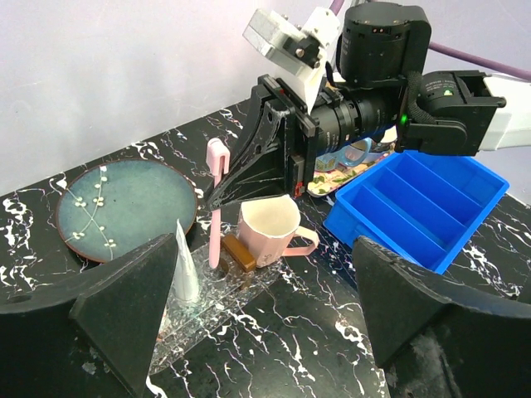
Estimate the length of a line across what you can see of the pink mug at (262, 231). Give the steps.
Physical size ≈ 8.8 cm
Edges: (238, 238), (299, 222)
Apparent size = √((299 - 238)² + (238 - 222)²) = 63 px
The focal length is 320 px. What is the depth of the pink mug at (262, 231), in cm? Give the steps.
Distance from the camera = focal length · physical size / apparent size = 320 · 8.8 / 63 = 44.7 cm
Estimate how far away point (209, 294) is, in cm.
40.2
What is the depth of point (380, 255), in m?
0.115
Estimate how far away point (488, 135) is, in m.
0.301
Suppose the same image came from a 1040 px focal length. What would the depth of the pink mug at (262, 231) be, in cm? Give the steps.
Distance from the camera = focal length · physical size / apparent size = 1040 · 8.8 / 63 = 145.3 cm
